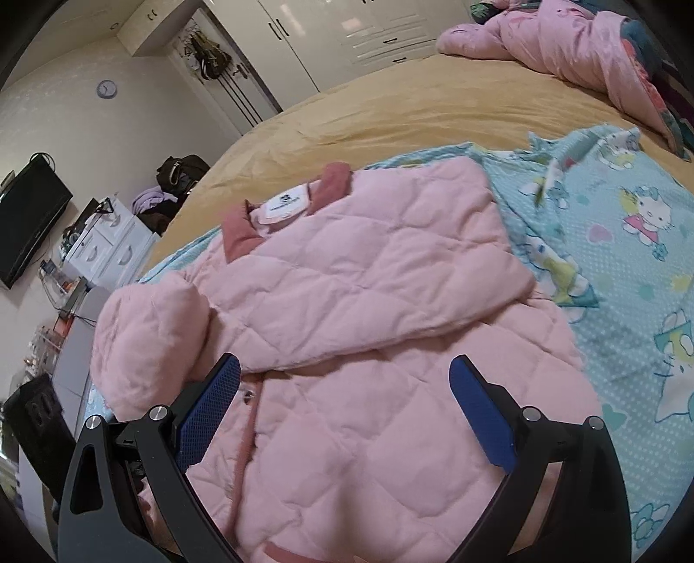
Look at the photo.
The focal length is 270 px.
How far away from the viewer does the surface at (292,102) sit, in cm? 205.6 cm
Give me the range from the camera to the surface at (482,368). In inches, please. 6.0 in
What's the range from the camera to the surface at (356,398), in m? 0.184 m
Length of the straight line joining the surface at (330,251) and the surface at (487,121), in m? 0.410 m
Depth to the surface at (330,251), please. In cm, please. 25.6 cm
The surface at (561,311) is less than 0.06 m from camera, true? No
